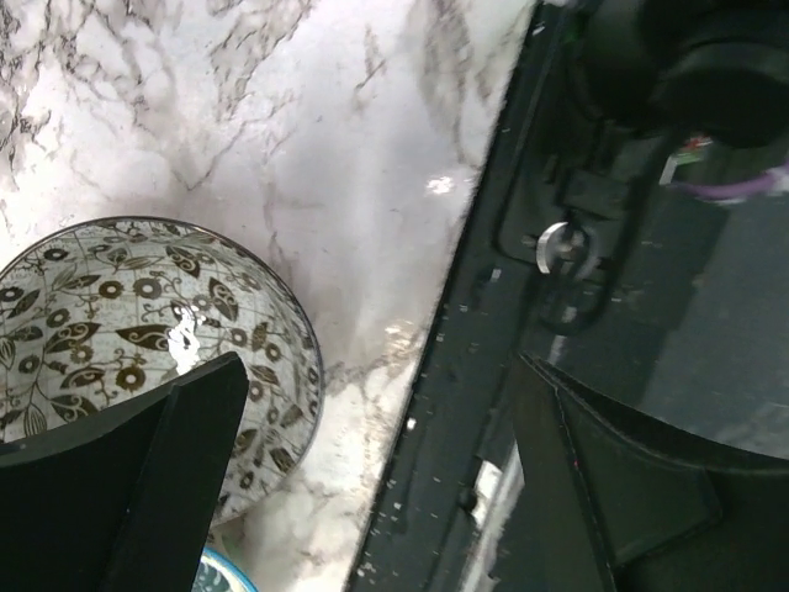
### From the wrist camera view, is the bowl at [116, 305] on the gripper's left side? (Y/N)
Y

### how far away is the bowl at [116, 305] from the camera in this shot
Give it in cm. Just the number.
19.8

